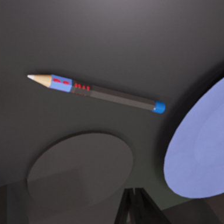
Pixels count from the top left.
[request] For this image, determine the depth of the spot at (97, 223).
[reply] 27.2cm.
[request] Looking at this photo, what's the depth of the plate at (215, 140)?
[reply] 25.2cm.
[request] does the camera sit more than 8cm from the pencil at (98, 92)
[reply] Yep.
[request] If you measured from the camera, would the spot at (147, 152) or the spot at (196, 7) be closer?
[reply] The spot at (196, 7).
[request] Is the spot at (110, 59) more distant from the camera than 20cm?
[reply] Nope.
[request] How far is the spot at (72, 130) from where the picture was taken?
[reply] 18.5cm.
